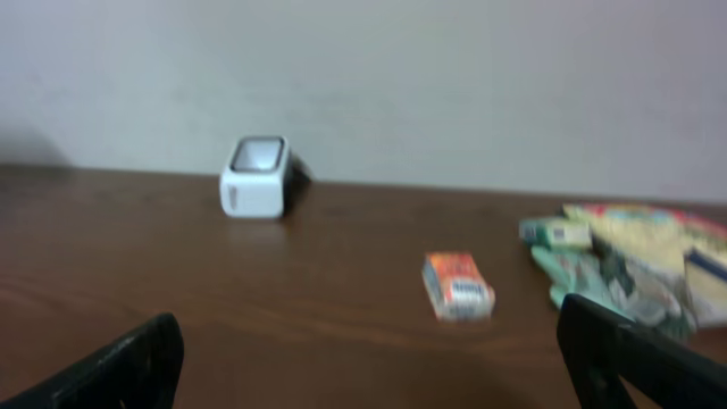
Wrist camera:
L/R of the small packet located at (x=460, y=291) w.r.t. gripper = Right.
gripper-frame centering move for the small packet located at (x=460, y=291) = Right: 9cm, down: 15cm.
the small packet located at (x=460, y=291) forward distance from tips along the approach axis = 21cm.
